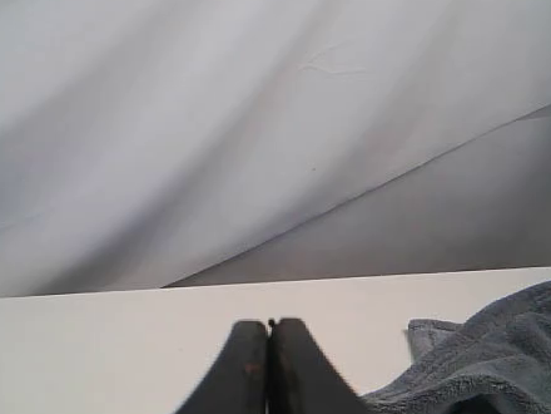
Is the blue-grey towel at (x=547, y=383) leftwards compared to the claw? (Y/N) N
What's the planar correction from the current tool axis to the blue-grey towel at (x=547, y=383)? 16.9 centimetres right; 14.9 centimetres down
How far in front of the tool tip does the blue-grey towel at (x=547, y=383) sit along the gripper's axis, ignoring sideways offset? 21.6 centimetres
